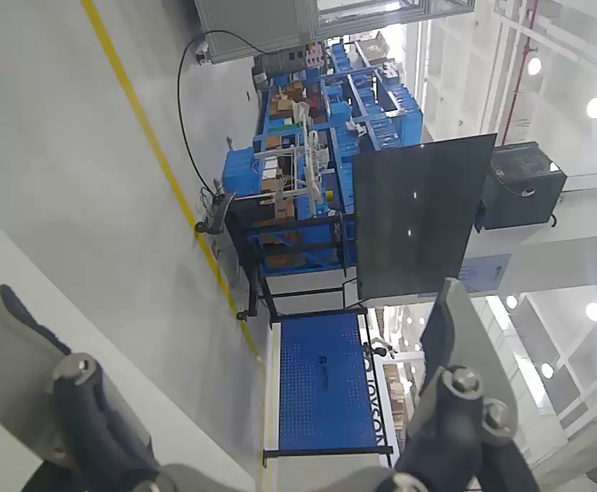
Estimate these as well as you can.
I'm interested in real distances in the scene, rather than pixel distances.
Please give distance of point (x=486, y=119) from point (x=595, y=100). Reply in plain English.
approx 1.36 m
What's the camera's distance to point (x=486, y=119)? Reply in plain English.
I'd estimate 5.01 m.
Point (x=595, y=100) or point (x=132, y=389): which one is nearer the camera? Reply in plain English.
Point (x=132, y=389) is the nearer one.
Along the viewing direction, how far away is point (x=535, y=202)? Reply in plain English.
2.96 m.
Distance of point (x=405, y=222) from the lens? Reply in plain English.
It's about 2.56 m away.
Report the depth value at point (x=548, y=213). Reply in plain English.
3.04 m or so.
